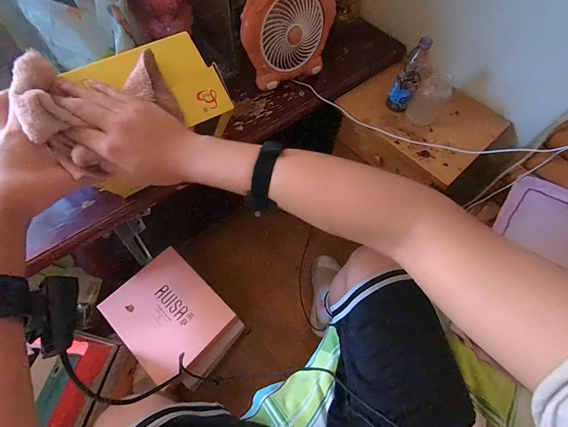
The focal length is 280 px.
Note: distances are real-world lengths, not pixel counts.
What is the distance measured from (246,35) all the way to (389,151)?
483 mm

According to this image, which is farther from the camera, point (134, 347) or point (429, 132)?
point (429, 132)

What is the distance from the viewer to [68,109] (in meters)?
0.300

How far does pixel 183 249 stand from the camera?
1.020 m

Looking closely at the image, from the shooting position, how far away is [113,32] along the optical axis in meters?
0.624

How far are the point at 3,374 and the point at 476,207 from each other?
3.337ft

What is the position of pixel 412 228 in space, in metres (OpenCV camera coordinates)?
(0.117, 0.013, 0.254)

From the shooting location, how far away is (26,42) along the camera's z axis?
0.642m

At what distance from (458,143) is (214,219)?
0.830 metres

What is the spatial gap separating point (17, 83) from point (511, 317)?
48.7 cm

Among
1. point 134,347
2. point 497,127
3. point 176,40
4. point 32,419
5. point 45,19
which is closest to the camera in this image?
point 32,419

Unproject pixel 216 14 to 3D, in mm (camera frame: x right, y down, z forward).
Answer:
(-183, -544, 766)

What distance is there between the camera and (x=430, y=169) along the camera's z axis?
75.2 cm

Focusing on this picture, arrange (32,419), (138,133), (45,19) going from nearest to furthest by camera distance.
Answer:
(32,419), (138,133), (45,19)

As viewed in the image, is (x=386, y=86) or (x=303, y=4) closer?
(x=303, y=4)

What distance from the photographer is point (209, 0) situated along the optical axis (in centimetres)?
74.7

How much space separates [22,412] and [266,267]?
0.845 meters

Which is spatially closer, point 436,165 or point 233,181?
point 233,181

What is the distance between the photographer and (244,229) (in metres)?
1.037

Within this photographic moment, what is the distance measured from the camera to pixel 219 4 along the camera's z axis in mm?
745

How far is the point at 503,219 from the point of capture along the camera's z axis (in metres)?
0.697

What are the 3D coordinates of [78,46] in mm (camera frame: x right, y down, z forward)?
(-455, -369, 620)

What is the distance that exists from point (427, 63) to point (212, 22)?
582 millimetres
